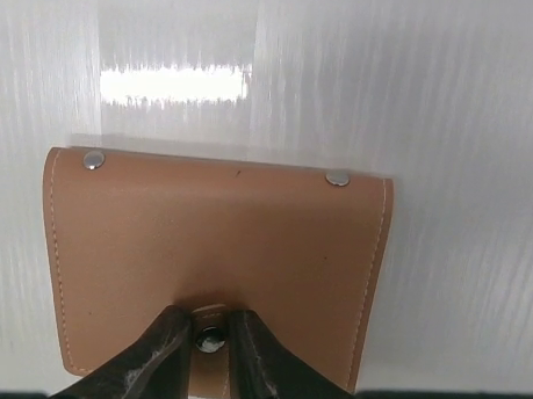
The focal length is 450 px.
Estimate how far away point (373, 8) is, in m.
0.127
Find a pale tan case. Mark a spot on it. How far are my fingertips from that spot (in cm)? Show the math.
Where the fingertips would meet: pixel (216, 317), depth ≈ 14.9 cm
Pale tan case: pixel (152, 233), depth ≈ 13.7 cm
Ahead = object depth − fingertip depth = 13.7 − 14.9 = -1.2 cm
Right of the fingertips ≈ -1.9 cm
Down from the fingertips ≈ -2.7 cm
Straight-line distance = √(ahead² + right² + down²) = √((-1.2)² + (-1.9)² + (-2.7)²) = 3.5 cm
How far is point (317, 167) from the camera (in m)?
0.143
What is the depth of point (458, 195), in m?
0.142
